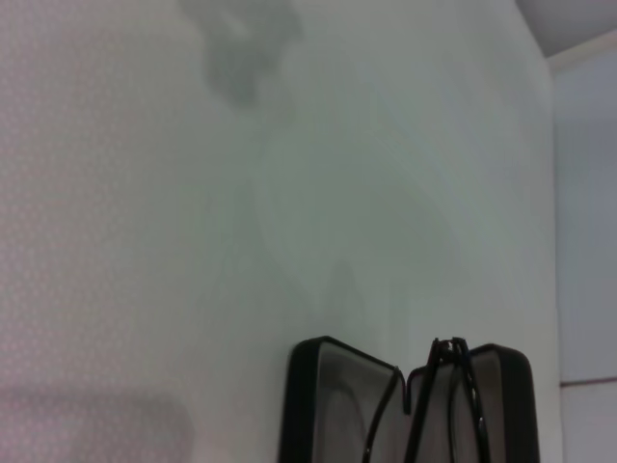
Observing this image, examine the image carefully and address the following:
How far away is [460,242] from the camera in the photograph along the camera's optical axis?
1.249ft

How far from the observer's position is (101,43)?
0.18 meters

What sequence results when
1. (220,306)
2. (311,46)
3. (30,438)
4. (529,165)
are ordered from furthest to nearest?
(529,165) > (311,46) > (220,306) > (30,438)

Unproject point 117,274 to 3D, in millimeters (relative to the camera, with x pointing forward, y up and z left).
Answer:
(171, -12, 58)

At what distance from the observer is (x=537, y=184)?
0.55 meters

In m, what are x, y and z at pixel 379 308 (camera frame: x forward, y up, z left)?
(0.284, -0.037, -0.031)

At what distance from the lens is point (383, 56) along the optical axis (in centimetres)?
34.2

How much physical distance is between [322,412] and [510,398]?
2.63 inches

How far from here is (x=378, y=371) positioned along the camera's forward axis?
25.0 cm

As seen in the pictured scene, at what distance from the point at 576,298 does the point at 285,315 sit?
384 mm

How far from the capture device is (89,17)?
182 millimetres

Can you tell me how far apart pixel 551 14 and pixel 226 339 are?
1.966ft

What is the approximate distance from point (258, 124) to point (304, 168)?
3.1 centimetres

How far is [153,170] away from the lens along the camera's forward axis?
19.0 centimetres

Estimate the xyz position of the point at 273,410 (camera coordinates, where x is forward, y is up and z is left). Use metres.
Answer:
(0.211, -0.064, 0.015)

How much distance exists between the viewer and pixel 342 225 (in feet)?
0.89

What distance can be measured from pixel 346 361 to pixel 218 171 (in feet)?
0.30

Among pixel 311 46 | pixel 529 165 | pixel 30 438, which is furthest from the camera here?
pixel 529 165

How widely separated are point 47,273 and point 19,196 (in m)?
0.02

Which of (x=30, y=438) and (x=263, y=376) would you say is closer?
(x=30, y=438)

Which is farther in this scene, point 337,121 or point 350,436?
point 337,121

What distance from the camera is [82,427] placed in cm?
15.3

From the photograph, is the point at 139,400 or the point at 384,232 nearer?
the point at 139,400
